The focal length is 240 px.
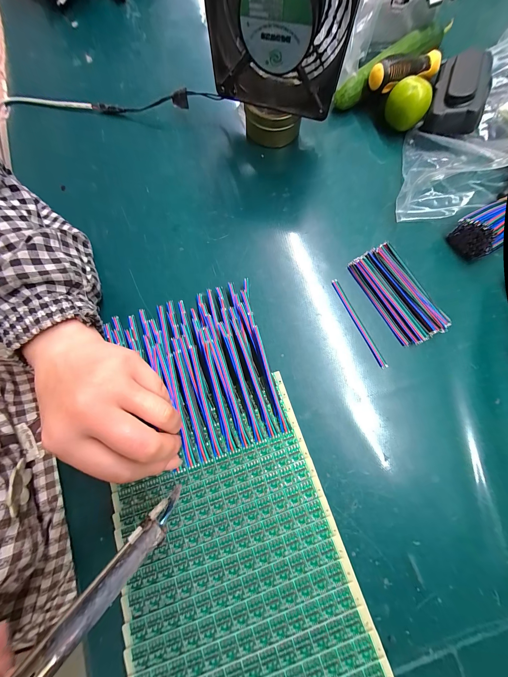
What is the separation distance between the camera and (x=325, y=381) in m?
0.226

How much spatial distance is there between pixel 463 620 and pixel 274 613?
154 millimetres

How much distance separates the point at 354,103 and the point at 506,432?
1.259ft

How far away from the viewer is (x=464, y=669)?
180 mm

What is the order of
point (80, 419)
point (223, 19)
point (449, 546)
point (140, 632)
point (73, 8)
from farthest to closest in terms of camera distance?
point (73, 8) → point (223, 19) → point (449, 546) → point (140, 632) → point (80, 419)

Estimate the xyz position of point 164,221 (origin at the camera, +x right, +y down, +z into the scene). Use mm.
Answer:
(-98, -128, 262)

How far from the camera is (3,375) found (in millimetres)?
254

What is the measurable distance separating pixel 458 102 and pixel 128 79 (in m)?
0.391

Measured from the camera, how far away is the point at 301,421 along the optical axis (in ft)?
0.719

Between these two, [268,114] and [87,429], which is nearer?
[87,429]

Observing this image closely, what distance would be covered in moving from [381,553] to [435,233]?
30.9 cm

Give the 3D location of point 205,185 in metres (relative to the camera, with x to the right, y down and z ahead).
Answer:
(-0.056, -0.175, 0.273)

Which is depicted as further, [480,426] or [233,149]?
[233,149]

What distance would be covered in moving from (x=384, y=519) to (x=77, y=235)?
0.375m

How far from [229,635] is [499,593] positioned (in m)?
0.212

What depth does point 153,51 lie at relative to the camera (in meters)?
0.325

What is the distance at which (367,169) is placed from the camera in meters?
0.277

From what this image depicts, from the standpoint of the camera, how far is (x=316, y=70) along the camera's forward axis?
247 millimetres

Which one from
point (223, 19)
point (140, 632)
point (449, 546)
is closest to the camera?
point (140, 632)

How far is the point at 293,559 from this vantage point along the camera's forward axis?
17.5 centimetres

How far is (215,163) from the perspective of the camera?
28.2cm

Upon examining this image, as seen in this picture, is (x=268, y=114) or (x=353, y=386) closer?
(x=353, y=386)

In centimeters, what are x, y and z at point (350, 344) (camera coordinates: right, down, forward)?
(9.4, 0.5, 23.3)
